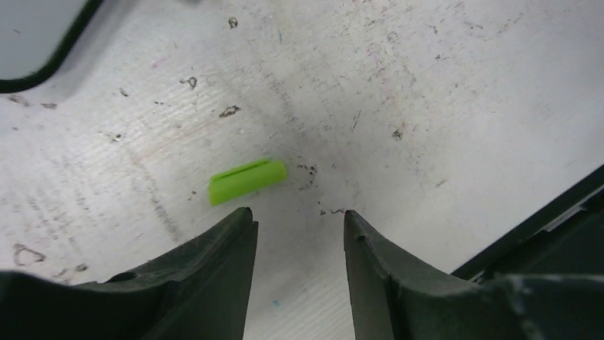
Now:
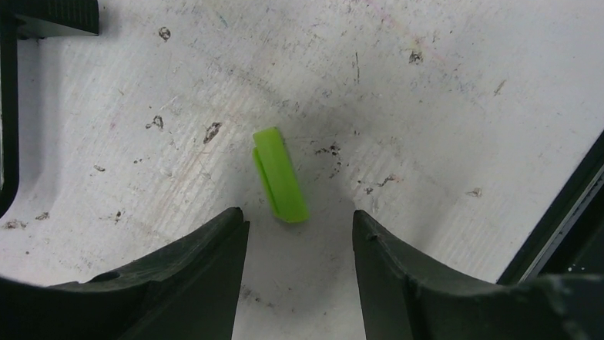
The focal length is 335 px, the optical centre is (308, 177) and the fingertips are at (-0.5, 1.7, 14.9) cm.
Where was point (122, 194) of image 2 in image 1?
[130, 122]
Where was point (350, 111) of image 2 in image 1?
[336, 148]
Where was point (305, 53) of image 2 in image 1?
[326, 92]
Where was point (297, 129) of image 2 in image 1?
[294, 142]
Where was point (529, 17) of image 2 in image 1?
[477, 147]
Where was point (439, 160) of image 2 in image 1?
[379, 214]
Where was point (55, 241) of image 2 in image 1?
[47, 131]
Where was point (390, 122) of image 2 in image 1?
[360, 170]
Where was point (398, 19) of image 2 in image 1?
[398, 103]
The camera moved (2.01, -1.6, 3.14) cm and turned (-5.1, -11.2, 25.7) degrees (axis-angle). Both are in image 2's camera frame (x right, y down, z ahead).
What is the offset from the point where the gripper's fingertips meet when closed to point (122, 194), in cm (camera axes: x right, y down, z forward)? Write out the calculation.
In image 1: (130, 122)
Lens distortion: small
With the camera's turn undone = (130, 122) rotated by (5.1, 11.2, -25.7) degrees = (192, 161)
Parallax in x = 192 - 122 = 70 px
Pixels from centre = 192 - 308 = -116 px
Depth = (focal length * move right - pixels from centre * move ahead) / parallax = (335 * 2.01 - (-116) * 3.14) / 70 = (673.35 - (-364.24)) / 70 = 1037.59 / 70 = 14.8 cm
Right of the camera = (x - centre x) * depth / focal length = (122 - 308) * 14.8 / 335 = -8.2 cm
Down from the camera = (y - centre y) * depth / focal length = (194 - 177) * 14.8 / 335 = 0.8 cm
From the fingertips = (right, down, depth) - fingertips = (-8.2, 0.8, 14.8) - (-0.5, 1.7, 14.9) = (-7.7, -0.9, -0.1) cm
Is that point where the fingertips would close? no
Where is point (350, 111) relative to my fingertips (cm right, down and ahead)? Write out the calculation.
In image 1: (336, 148)
Lens distortion: small
With the camera's turn undone = (336, 148) rotated by (5.1, 11.2, -25.7) degrees = (379, 92)
Parallax in x = 379 - 350 = 29 px
Pixels from centre = 379 - 308 = 71 px
Depth = (focal length * move right - pixels from centre * move ahead) / parallax = (335 * 2.01 - 71 * 3.14) / 29 = (673.35 - 222.94) / 29 = 450.41 / 29 = 15.5 cm
Right of the camera = (x - centre x) * depth / focal length = (350 - 308) * 15.5 / 335 = 1.9 cm
Down from the camera = (y - centre y) * depth / focal length = (111 - 177) * 15.5 / 335 = -3.1 cm
From the fingertips = (right, down, depth) - fingertips = (1.9, -3.1, 15.5) - (-0.5, 1.7, 14.9) = (2.4, -4.8, 0.6) cm
Is that point where the fingertips would close? no
